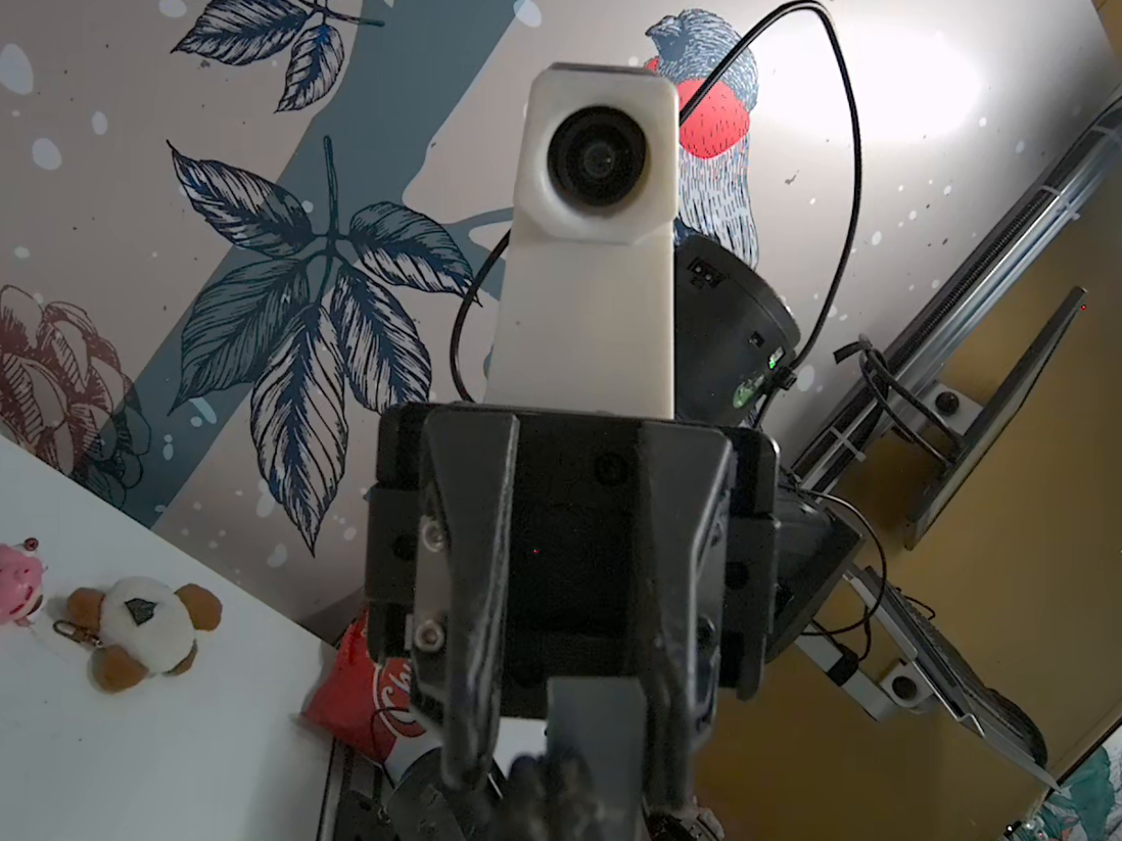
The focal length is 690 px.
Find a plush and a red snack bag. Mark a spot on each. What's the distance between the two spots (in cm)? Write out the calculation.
Plush: at (141, 622), depth ≈ 48.8 cm
Red snack bag: at (359, 703), depth ≈ 58.2 cm
Gap across the image ≈ 15.9 cm
Depth gap = 58.2 − 48.8 = 9.4 cm
Straight-line distance = √(gap across the image² + depth gap²) = √(15.9² + 9.4²) = 18.5 cm
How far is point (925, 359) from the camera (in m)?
0.729
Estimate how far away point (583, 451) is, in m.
0.163
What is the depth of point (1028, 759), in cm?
68.8
